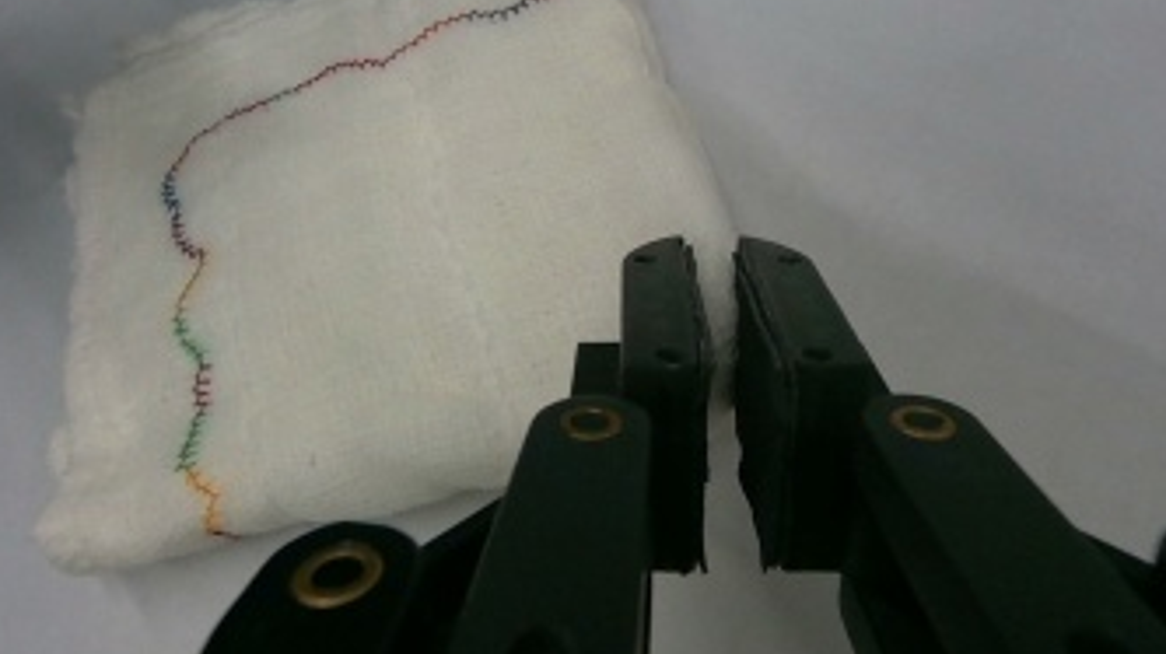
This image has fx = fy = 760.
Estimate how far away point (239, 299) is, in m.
0.162
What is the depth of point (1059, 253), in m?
0.128
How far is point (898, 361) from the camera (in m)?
0.128
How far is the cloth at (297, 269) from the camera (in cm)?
16.4
